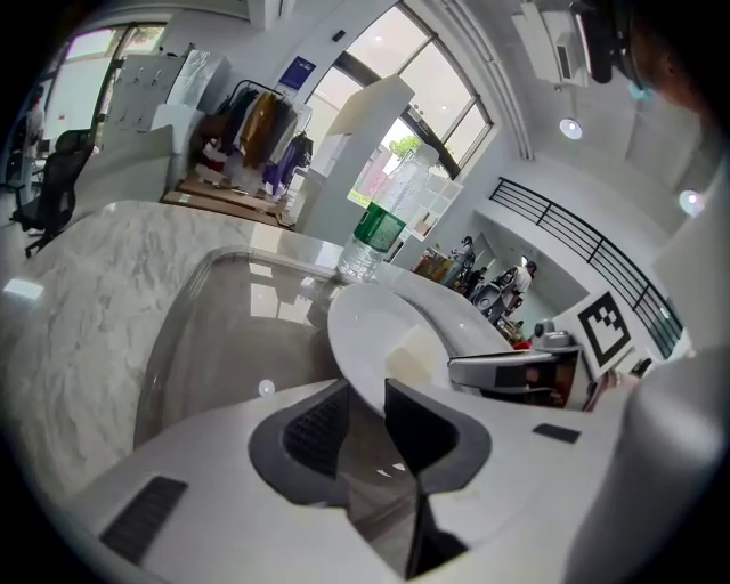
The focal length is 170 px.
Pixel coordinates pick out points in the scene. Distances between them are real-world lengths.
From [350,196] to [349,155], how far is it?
14.17 inches

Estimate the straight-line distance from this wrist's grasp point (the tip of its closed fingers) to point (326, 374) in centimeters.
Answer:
4.9

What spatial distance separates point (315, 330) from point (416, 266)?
3847 millimetres

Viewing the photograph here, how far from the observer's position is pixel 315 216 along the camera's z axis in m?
1.424

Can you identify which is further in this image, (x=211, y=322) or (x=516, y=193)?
(x=516, y=193)

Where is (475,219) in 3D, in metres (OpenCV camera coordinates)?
(3.189, -2.137, 4.371)

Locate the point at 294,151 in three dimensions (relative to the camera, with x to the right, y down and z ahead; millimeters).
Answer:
(-932, -1819, 1752)

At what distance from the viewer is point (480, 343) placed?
1.354ft

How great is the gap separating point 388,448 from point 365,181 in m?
4.074

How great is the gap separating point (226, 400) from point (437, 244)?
15.915 ft

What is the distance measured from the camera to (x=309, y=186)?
1.617m

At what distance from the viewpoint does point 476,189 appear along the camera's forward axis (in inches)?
144.36

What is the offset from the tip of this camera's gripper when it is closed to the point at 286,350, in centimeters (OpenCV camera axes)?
(-7.3, -0.5, 1.9)

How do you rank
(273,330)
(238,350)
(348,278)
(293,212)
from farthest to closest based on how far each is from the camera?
(293,212), (348,278), (273,330), (238,350)

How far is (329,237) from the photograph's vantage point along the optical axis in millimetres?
1635

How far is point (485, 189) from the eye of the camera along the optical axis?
375.3 cm

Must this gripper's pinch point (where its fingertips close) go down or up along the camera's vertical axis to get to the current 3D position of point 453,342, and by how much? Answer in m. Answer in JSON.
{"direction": "down", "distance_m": 0.050}

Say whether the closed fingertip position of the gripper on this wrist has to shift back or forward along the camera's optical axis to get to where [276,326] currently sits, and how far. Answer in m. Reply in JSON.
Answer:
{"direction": "forward", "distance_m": 0.030}

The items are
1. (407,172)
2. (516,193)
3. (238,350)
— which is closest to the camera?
(238,350)

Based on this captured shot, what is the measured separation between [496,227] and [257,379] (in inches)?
241.05

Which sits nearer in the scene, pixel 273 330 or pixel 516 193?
pixel 273 330

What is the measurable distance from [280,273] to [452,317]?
434 millimetres

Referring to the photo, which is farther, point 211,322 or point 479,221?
point 479,221

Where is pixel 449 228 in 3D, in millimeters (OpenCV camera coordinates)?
(2238, -1707, 4228)

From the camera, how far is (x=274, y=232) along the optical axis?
0.266 meters

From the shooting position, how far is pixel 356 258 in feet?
0.845

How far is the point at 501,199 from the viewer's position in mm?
3689
